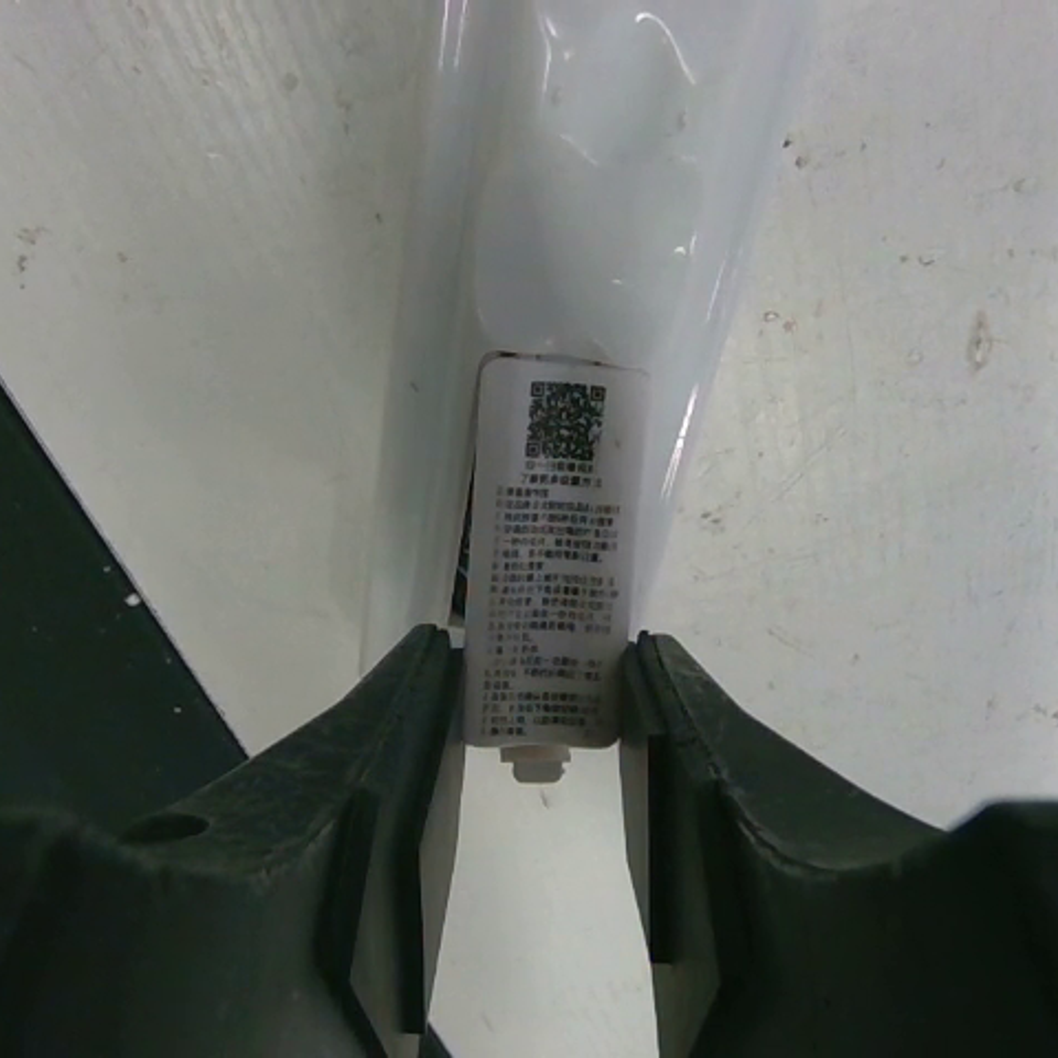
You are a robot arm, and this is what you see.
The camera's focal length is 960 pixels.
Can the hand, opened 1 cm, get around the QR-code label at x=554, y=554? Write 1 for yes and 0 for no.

0

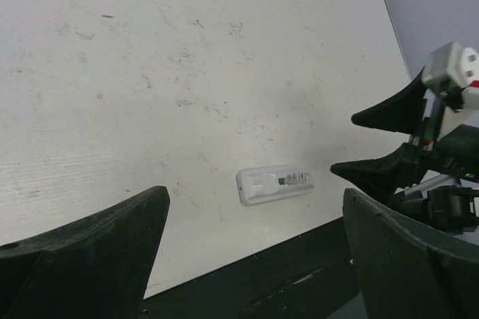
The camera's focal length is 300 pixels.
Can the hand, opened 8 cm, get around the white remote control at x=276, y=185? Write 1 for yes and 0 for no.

1

